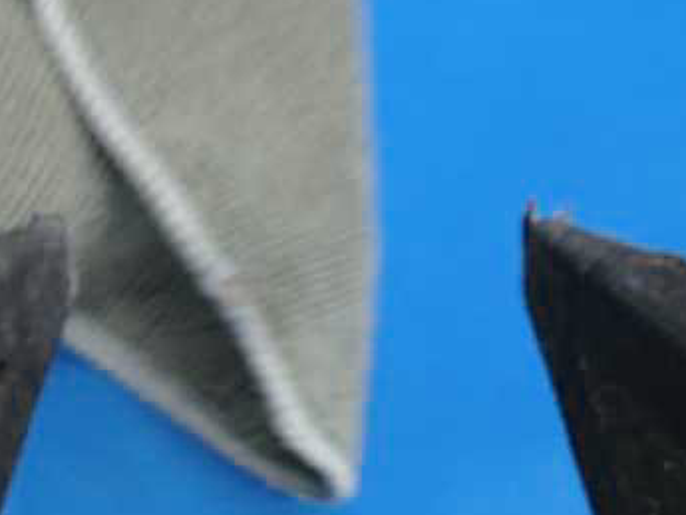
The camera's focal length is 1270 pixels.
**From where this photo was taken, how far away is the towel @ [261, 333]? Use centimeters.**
The camera is 22.0 centimeters from the towel @ [261, 333].

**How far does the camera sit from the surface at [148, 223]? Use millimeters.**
Estimated at 230 millimeters.

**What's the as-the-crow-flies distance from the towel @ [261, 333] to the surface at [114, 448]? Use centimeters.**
Roughly 3.4 centimeters.

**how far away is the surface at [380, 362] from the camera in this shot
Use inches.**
9.5 inches from the camera.

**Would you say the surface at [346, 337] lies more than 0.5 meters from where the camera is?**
no

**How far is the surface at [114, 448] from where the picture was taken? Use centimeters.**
Its depth is about 22.5 centimeters.

